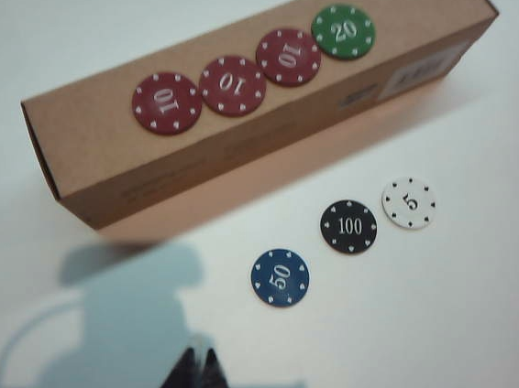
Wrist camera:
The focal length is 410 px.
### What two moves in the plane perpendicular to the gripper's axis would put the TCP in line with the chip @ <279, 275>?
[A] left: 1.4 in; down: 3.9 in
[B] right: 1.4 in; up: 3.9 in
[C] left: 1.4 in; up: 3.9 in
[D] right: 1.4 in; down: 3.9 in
[D]

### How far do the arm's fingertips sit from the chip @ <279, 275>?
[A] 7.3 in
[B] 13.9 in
[A]

